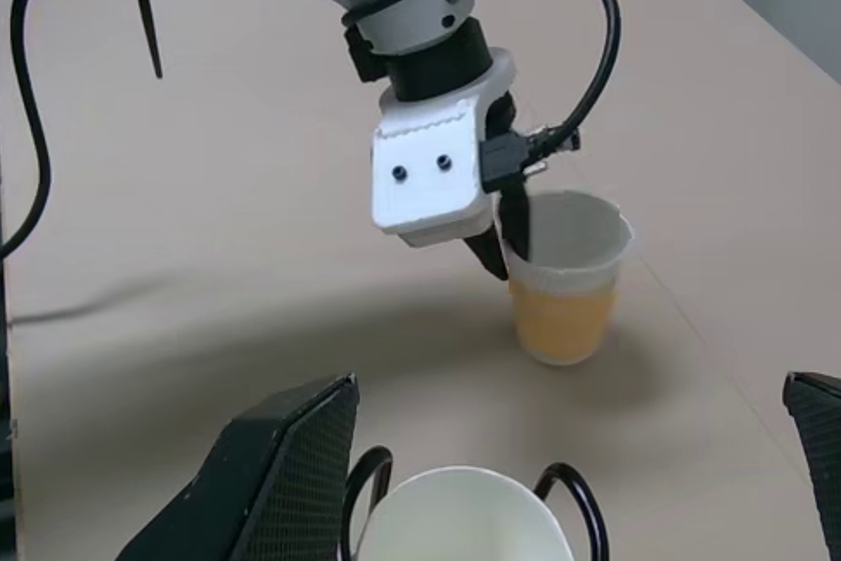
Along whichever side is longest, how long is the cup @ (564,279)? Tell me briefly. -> 102 mm end to end.
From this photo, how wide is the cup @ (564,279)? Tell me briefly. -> Probably around 64 mm.
